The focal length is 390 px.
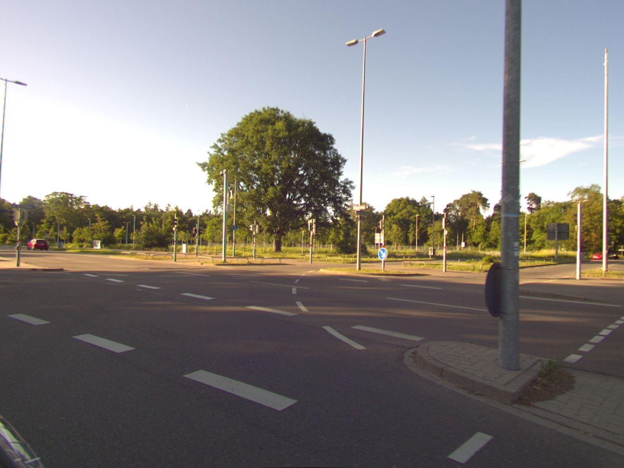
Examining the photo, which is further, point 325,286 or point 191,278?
point 191,278

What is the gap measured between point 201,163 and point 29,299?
4731cm

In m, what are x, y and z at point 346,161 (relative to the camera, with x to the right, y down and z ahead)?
(4.64, -9.51, 52.46)

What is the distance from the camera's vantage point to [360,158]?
66.8 feet

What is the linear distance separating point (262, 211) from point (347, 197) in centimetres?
1223

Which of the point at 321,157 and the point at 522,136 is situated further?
the point at 321,157

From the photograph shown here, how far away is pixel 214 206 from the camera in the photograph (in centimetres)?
5719

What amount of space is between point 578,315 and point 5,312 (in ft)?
38.6

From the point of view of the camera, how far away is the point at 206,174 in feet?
184

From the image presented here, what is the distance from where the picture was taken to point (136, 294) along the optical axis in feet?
35.2

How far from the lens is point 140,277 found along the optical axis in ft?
51.6

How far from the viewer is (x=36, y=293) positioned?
35.6 feet

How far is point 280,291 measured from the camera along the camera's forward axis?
37.1 feet

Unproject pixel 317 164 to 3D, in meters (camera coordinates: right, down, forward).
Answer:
(0.68, -8.49, 48.83)

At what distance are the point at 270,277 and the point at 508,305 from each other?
374 inches

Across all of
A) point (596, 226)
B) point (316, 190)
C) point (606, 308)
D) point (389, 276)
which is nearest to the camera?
point (606, 308)

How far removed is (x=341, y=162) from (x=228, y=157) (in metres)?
15.7

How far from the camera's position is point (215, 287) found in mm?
12481

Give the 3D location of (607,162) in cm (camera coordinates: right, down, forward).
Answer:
(1870, -438, 2478)

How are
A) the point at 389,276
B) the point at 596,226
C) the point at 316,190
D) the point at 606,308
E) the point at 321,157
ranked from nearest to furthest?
the point at 606,308 → the point at 389,276 → the point at 321,157 → the point at 316,190 → the point at 596,226

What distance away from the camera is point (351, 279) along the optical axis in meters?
15.8

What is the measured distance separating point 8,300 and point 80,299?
179 centimetres
